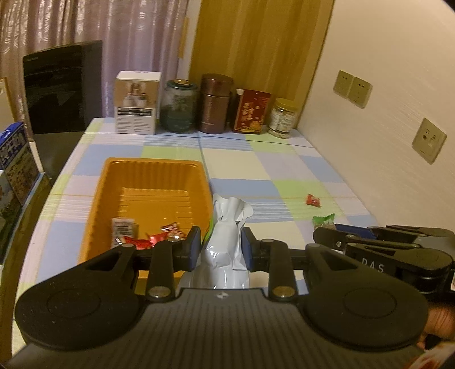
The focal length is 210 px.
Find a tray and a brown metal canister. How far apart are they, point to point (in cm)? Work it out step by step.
Tray: pixel (158, 192), depth ≈ 45.7 cm
Brown metal canister: pixel (215, 86), depth ≈ 63.4 cm
Gap in the image plane ≈ 34.8 cm
Depth gap = 63.4 − 45.7 = 17.7 cm
Total distance = √(gap in the image plane² + depth gap²) = √(34.8² + 17.7²) = 39.0 cm
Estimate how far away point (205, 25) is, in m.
0.570
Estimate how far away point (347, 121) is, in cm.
62.5
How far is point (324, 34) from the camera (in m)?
0.641
